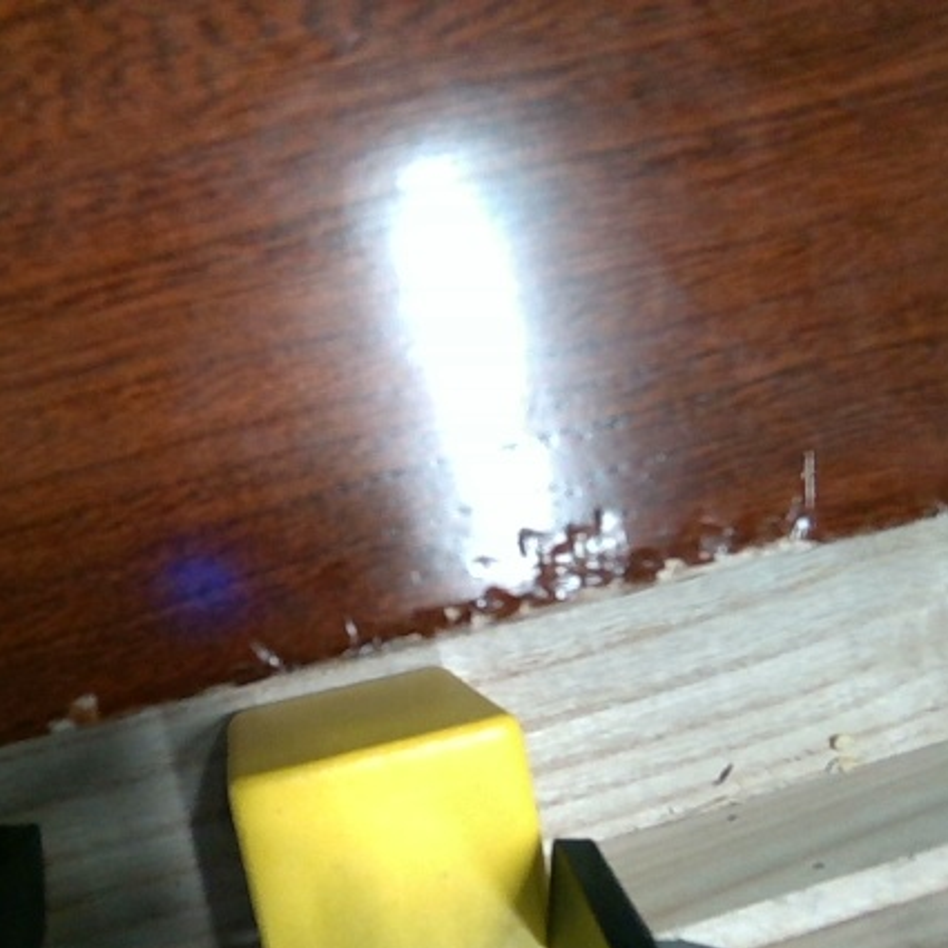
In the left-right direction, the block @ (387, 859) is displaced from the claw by 1.5 centimetres right.
